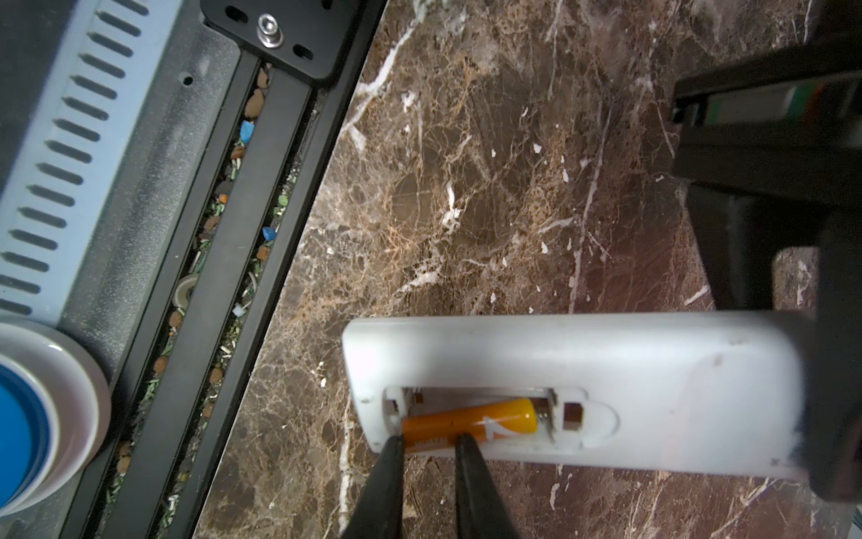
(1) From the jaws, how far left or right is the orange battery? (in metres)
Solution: I'd say 0.023 m right.
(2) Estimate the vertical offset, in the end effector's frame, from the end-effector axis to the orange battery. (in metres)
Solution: It's 0.011 m up.
